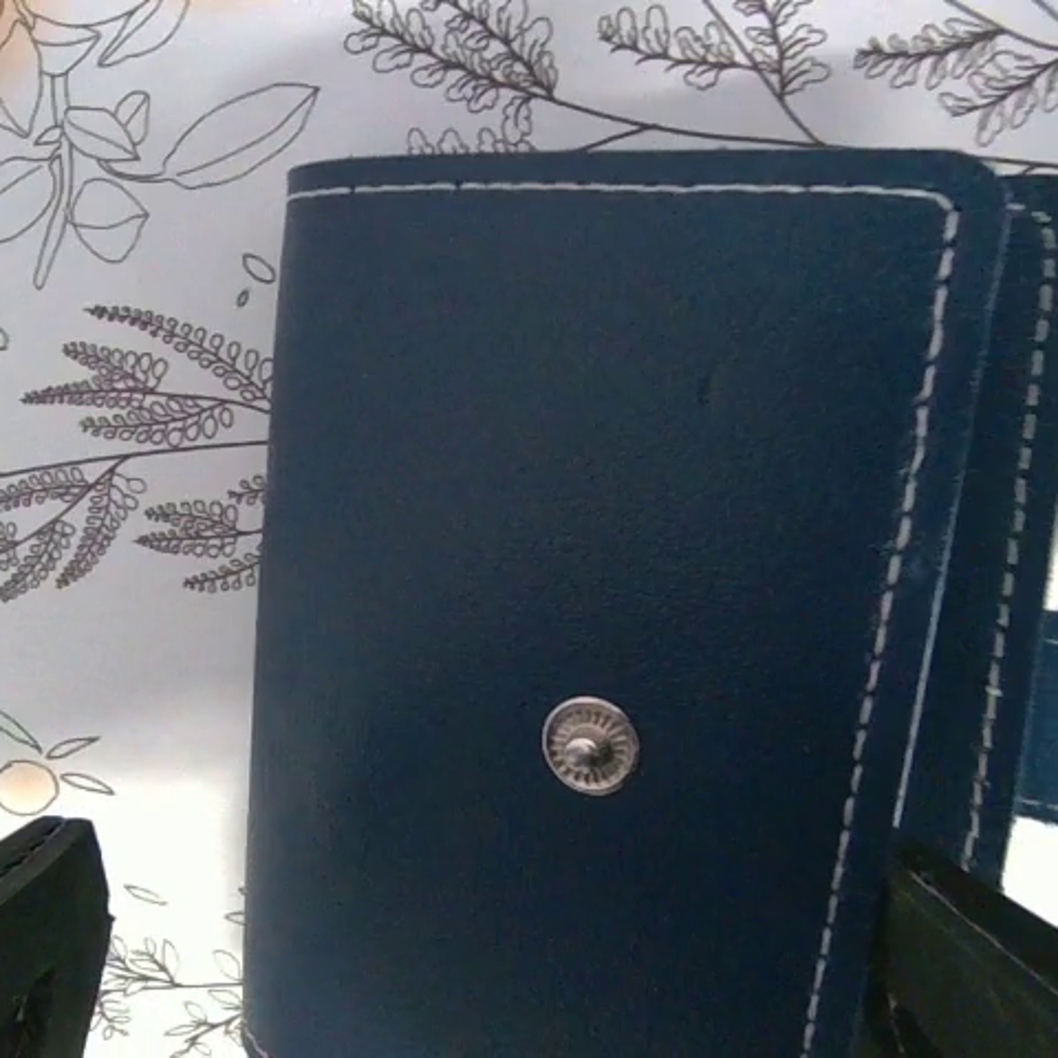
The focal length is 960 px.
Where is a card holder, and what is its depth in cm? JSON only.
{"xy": [664, 428], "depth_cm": 8.3}
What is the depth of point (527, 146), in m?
0.114
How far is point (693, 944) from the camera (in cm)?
8.7
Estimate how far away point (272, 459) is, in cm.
10.6
